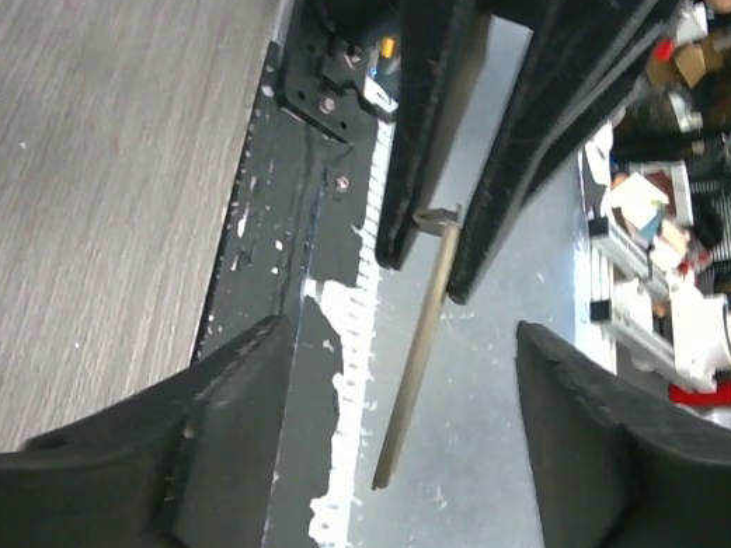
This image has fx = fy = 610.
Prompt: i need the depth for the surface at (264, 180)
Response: 38.2 centimetres

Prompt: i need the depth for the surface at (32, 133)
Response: 28.6 centimetres

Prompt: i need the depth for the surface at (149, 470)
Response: 7.0 centimetres

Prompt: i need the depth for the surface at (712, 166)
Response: 323.8 centimetres

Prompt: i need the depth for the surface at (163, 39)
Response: 34.4 centimetres

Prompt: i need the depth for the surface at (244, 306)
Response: 35.7 centimetres

